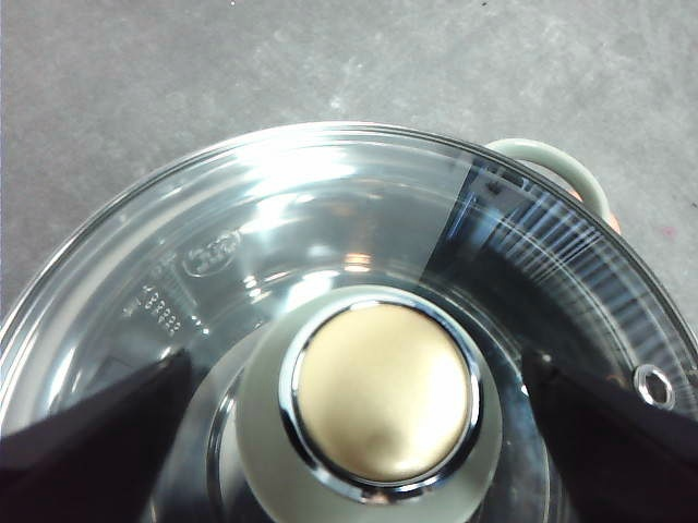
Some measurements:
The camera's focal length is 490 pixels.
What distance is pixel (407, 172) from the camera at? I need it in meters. around 0.215 meters
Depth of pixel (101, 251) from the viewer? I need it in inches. around 7.3 inches
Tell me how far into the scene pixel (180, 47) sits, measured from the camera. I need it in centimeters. around 41.1 centimeters
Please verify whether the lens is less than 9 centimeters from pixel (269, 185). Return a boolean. false
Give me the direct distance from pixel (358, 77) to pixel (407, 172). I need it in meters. around 0.226 meters
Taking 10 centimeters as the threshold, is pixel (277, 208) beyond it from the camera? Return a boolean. true
